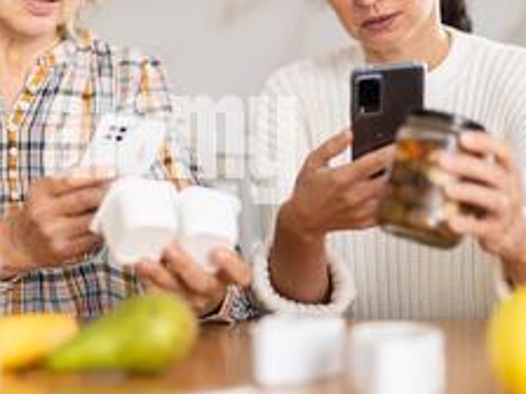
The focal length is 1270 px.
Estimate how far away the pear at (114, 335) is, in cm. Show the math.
Edges: (54, 371), (178, 297)
Actual size ≈ 10.8 cm
Apparent size = √((178 − 54)² + (371 − 297)²) = 144 px
Distance = focal length × actual size / apparent size = 1270 × 10.8 / 144 = 95.2 cm
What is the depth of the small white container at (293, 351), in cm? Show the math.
Edges: (251, 351), (344, 351)
Actual size ≈ 6.9 cm
Apparent size = 344 − 251 = 93 px
Distance = focal length × actual size / apparent size = 1270 × 6.9 / 93 = 94.2 cm
